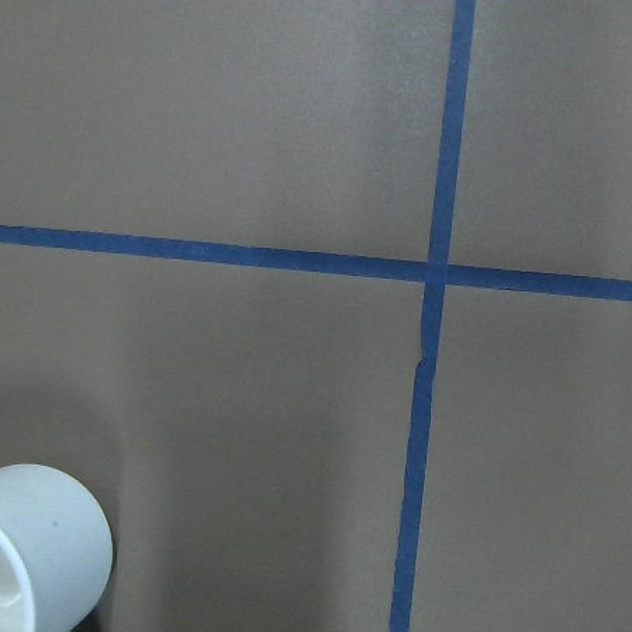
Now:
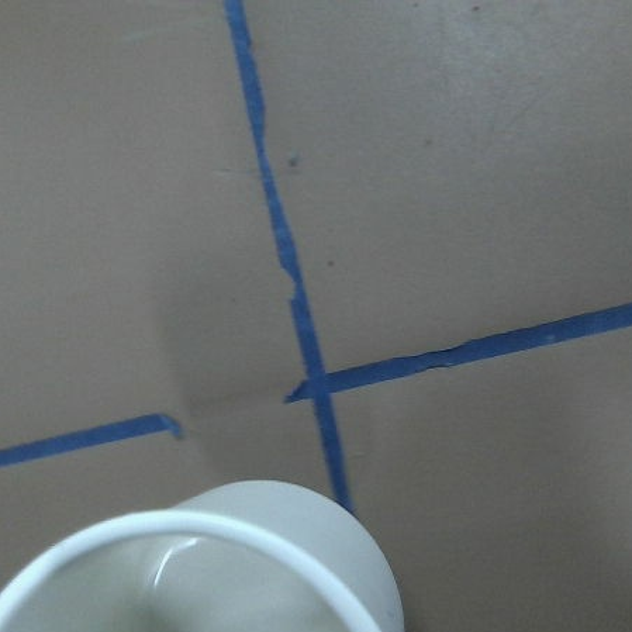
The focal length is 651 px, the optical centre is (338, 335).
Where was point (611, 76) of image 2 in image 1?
[11, 33]
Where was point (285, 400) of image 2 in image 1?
out of view
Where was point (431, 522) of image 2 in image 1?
out of view
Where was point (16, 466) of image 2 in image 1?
out of view
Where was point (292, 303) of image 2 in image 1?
out of view
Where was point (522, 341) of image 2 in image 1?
out of view
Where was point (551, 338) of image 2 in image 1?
out of view
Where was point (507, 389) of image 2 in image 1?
out of view
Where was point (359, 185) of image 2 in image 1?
out of view
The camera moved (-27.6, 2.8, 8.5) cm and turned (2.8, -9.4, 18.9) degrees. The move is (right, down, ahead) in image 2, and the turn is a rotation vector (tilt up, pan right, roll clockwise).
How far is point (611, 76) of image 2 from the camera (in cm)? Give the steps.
Same point in image 1: (11, 33)
Lens distortion: small
Corrected for the turn = (11, 33) rotated by (-2.8, 9.4, -18.9) degrees = (72, 185)
Parallax in x = 72 - 611 = -539 px
Pixels from centre = 72 - 338 = -266 px
Depth = (focal length · move right - pixels from centre · move ahead) / parallax = (651 · (-27.6) - (-266) · 8.5) / (-539) = (-17967.6 - (-2261)) / (-539) = -15706.6 / (-539) = 29.1 cm
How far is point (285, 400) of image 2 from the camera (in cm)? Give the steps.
Same point in image 1: out of view, so can't triangulate
Estimated depth ≈ 32.8 cm
